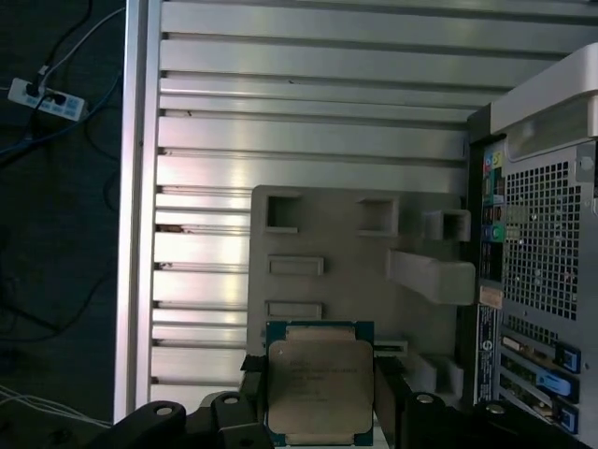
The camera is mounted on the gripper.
- dist pixel (234, 254) to the cpu located at (320, 383): 0.251 m
- pixel (81, 392) to pixel (487, 132) dist: 1.365 m
- farther object (the cpu located at (320, 383) | pixel (586, 268)): pixel (586, 268)
- more distant of pixel (90, 103) / pixel (196, 236): pixel (90, 103)
